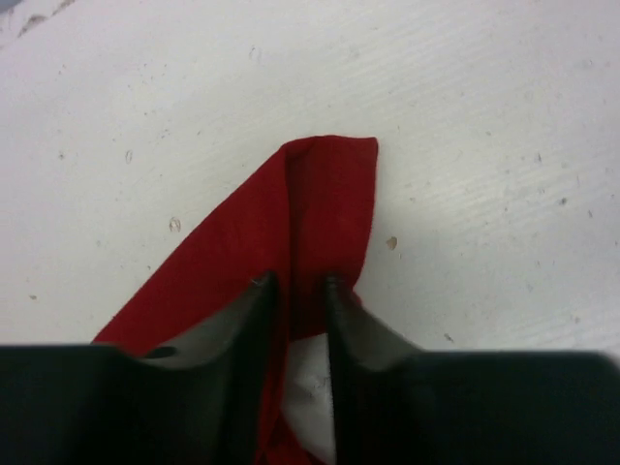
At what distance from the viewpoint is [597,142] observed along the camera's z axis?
0.15 metres

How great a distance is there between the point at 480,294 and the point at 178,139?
16.1 centimetres

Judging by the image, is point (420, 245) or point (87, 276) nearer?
point (420, 245)

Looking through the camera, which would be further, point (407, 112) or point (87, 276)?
point (87, 276)

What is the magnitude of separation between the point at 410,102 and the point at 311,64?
1.97 inches

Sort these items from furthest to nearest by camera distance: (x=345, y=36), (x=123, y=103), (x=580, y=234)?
(x=123, y=103) > (x=345, y=36) > (x=580, y=234)

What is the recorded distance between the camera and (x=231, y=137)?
7.27 inches

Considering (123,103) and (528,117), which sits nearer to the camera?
(528,117)

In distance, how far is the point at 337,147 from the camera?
0.17 metres

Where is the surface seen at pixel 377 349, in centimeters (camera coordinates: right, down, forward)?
(1.2, 2.2, 7.4)

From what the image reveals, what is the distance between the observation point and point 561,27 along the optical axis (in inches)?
6.05

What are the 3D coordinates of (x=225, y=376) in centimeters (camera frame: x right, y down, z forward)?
(-1.7, 2.6, 7.0)

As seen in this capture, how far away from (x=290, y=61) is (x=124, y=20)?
9.9 cm

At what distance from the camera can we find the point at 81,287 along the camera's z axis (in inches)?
7.95

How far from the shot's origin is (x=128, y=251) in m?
0.20

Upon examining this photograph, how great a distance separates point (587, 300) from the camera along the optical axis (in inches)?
5.85

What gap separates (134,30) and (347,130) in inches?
5.11

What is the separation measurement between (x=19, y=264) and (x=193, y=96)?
0.455ft

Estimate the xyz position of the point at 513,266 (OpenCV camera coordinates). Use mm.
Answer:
(82, 13, 155)

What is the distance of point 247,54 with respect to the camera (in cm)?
18.4

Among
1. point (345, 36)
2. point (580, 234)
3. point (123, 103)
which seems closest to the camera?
point (580, 234)

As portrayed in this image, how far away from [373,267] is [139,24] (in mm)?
176

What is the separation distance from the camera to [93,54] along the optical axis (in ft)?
0.67
